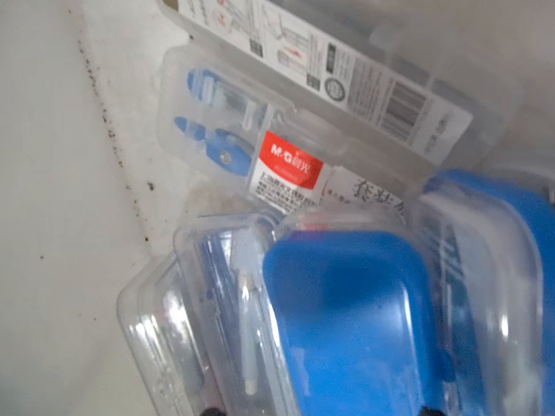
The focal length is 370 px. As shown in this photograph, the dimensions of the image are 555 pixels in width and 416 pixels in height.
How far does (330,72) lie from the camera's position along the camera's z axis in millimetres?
112

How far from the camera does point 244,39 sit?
4.80 inches

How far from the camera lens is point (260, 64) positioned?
125mm

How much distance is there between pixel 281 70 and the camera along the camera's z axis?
4.76 inches
